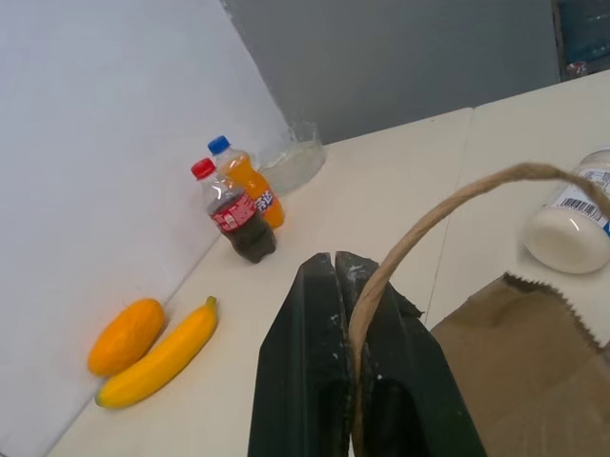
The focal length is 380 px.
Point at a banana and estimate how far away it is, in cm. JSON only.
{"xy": [136, 383], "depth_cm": 41.4}
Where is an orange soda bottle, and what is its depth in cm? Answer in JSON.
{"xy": [233, 164], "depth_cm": 52.4}
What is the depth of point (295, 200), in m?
0.629
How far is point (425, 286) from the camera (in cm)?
34.9
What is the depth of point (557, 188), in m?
0.357
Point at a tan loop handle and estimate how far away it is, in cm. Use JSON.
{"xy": [377, 281], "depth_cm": 7.0}
